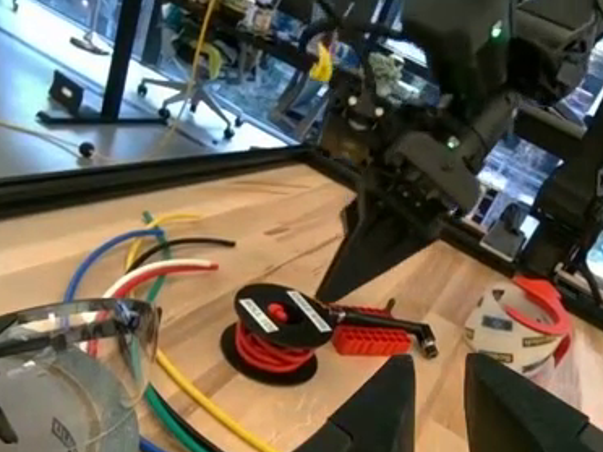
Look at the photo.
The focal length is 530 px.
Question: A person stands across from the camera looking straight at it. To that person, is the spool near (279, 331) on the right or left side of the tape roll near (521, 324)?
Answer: right

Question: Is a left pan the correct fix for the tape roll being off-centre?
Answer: no

